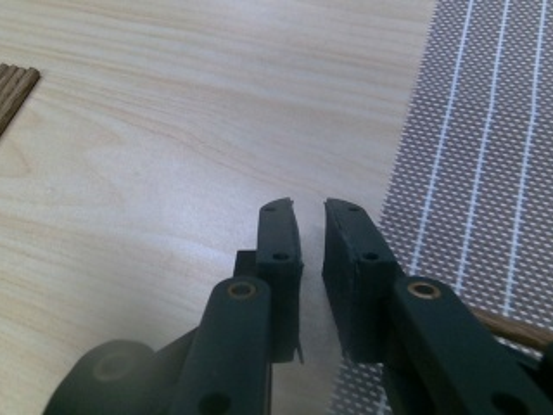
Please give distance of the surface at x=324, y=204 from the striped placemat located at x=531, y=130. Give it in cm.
7.8 cm.
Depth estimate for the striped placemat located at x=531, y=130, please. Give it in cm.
12.4 cm.
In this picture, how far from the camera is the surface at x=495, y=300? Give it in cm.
9.7 cm.
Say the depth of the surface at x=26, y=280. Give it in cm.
12.2 cm.
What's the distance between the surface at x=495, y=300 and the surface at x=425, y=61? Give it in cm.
8.9 cm.
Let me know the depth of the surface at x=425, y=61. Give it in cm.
13.9 cm.
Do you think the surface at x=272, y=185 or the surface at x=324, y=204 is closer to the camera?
The surface at x=324, y=204.
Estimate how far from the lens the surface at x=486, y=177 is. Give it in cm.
12.0 cm.
